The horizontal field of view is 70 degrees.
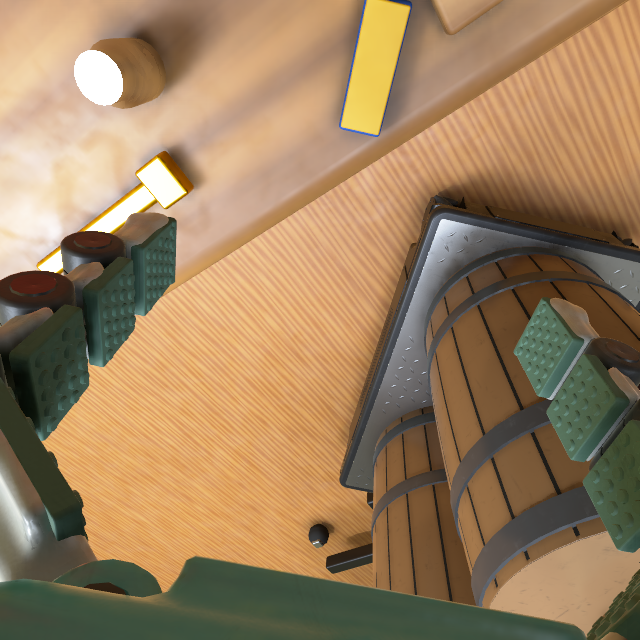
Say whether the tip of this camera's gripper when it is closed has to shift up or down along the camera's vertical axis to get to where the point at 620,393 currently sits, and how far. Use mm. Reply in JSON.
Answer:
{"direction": "down", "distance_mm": 28}

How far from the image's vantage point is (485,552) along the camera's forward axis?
511 mm

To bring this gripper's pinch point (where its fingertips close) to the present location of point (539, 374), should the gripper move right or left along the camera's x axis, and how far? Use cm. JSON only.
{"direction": "right", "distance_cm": 5.5}

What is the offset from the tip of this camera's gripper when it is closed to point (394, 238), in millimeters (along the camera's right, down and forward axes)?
(161, -178, 912)

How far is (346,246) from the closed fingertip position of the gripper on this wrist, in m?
0.947

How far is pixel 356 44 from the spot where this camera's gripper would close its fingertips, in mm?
140

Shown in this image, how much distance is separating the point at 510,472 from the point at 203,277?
859 mm

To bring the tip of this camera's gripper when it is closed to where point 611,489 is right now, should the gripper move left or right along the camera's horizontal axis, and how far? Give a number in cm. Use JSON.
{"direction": "right", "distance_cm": 5.3}

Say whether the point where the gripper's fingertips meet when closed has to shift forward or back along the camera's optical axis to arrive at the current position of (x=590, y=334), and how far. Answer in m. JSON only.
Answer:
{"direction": "back", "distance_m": 0.021}

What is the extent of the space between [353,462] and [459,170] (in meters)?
0.780

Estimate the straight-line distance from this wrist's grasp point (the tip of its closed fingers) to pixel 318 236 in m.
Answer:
0.942

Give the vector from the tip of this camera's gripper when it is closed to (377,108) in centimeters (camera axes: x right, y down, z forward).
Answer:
(1.7, -9.5, 8.0)

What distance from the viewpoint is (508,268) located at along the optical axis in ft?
2.668

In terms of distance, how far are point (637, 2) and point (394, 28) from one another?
2.908ft

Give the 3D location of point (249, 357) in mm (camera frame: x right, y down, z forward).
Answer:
(-196, 105, 1280)

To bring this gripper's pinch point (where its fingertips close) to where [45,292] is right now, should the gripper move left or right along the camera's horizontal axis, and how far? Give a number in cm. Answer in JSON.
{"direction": "left", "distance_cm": 6.7}

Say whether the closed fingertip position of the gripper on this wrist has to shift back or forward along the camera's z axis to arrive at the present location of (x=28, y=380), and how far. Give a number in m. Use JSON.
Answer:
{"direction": "back", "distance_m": 0.066}

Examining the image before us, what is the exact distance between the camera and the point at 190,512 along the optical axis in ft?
5.540

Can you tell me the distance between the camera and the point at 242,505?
5.389 feet

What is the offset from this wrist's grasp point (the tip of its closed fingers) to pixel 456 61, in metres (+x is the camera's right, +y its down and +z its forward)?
(0.057, -0.118, 0.080)
